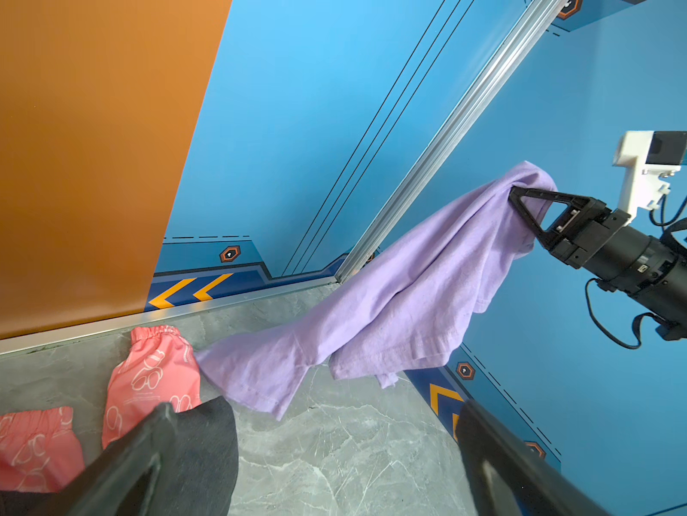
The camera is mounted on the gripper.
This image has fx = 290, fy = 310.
Is the salmon-pink printed cloth at pixel (25, 454) left or right of the robot hand? Tell me briefly.
Left for the salmon-pink printed cloth at pixel (25, 454).
Give the along-axis distance from the fingertip plane to the salmon-pink printed cloth at pixel (25, 454). Tell me briefly.
Estimated 13 centimeters.
Along the hand's up/down axis, how far is the salmon-pink printed cloth at pixel (25, 454) from the gripper's pointing line? Tell me briefly.
Offset is 24 centimeters down.
